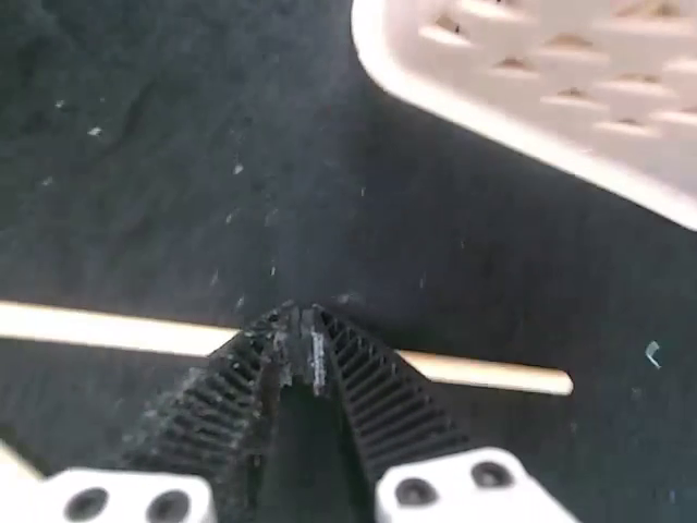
What's the distance to point (169, 324) from the camera position (metres)?
Answer:
0.126m or so.
is point (627, 402) further away than 0.09m from cam
Answer:
Yes.
Need to know how much deeper point (78, 193) is than point (205, 437). Give it in metres.
Answer:
About 0.028m.
Point (639, 307): how much farther than point (376, 233) (metres)?
Answer:
0.030m behind.
Tell me the distance between the camera and point (404, 202). Give it in metres.
Answer:
About 0.139m from the camera.
